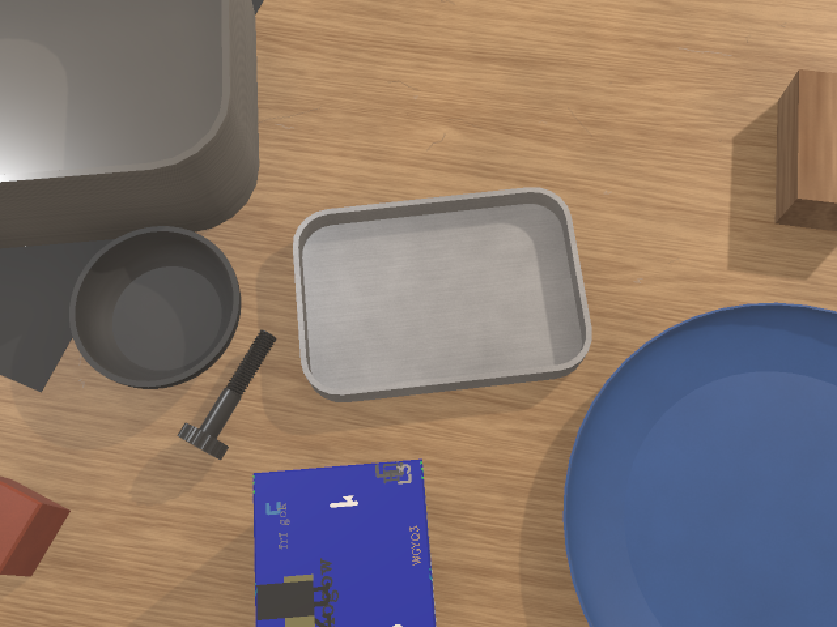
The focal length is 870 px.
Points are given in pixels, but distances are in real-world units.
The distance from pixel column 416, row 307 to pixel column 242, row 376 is 9.4 cm.
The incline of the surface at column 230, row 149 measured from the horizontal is 90°.
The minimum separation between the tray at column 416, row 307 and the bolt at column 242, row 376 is 1.2 cm.
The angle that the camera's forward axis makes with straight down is 19°.
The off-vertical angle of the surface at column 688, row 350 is 68°.
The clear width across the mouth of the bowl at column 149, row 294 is 7.8 cm.
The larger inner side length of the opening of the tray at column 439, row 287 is 13.8 cm.
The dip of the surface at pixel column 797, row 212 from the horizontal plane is 90°.
